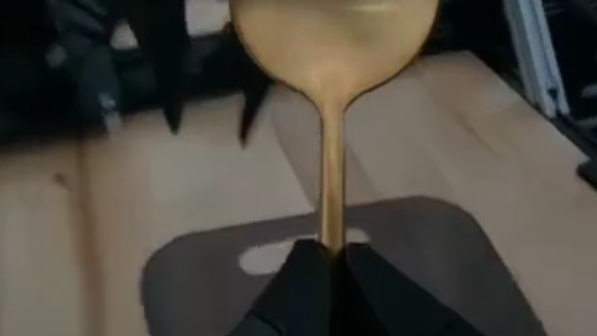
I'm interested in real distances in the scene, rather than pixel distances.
line length the spot at (141, 68) to the spot at (564, 214): 13 inches
straight-line distance the spot at (366, 100) to the spot at (340, 27): 14 inches
the spot at (340, 27) or the spot at (134, 166) in front: the spot at (340, 27)
the spot at (16, 292) vs the spot at (366, 100) farther: the spot at (366, 100)
